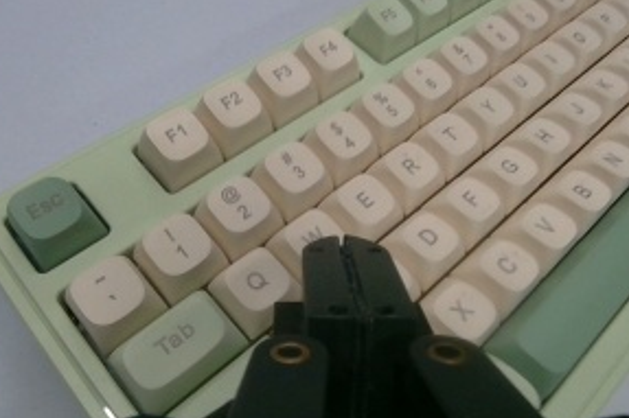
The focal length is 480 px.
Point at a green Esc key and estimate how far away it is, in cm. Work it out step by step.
Position in the image: (53, 222)
Opposite edges: (31, 185), (73, 252)
Span in the image = sqrt((73 - 31)^2 + (252 - 185)^2) = 79 px
Physical span ≈ 1.9 cm
Depth = focal length * physical span / span in the image = 480 * 1.9 / 79 = 11.5 cm
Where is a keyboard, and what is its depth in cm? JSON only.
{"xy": [505, 130], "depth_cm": 15.0}
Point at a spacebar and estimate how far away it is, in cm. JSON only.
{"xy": [542, 342], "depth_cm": 11.4}
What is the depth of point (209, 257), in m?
0.116
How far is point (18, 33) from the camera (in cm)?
20.4
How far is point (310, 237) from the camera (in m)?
0.122
